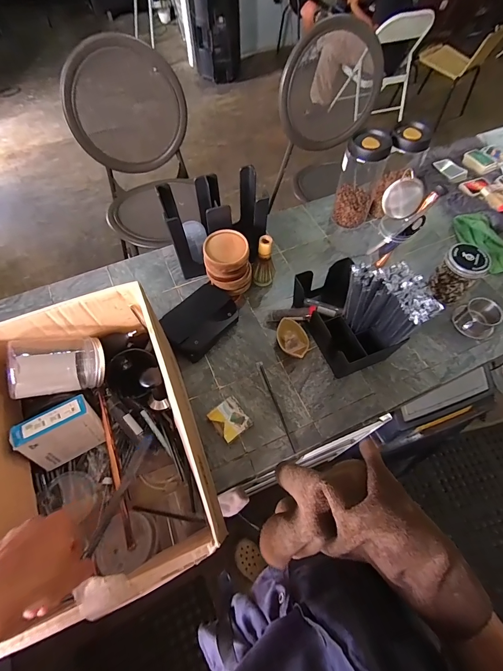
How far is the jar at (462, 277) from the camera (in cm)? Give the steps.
Opposite edges: (481, 250), (434, 298)
Physical size ≈ 15.5 cm
Size in pixels = √((481 - 434)² + (298 - 250)²) = 67 px
Focal length ≈ 320 px
Distance from the camera = focal length · physical size / size in pixels = 320 · 15.5 / 67 = 74.0 cm
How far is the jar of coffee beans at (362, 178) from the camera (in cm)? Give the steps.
Opposite edges: (375, 128), (341, 227)
Physical size ≈ 27.6 cm
Size in pixels = √((375 - 341)² + (227 - 128)²) = 105 px
Distance from the camera = focal length · physical size / size in pixels = 320 · 27.6 / 105 = 84.1 cm
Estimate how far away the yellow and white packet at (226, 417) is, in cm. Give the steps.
Opposite edges: (218, 405), (241, 434)
Physical size ≈ 7.5 cm
Size in pixels = √((241 - 218)² + (434 - 405)²) = 37 px
Distance from the camera = focal length · physical size / size in pixels = 320 · 7.5 / 37 = 64.9 cm
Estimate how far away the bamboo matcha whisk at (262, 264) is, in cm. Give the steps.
Opposite edges: (266, 234), (262, 287)
Physical size ≈ 12.8 cm
Size in pixels = √((266 - 262)² + (287 - 234)²) = 53 px
Distance from the camera = focal length · physical size / size in pixels = 320 · 12.8 / 53 = 77.3 cm
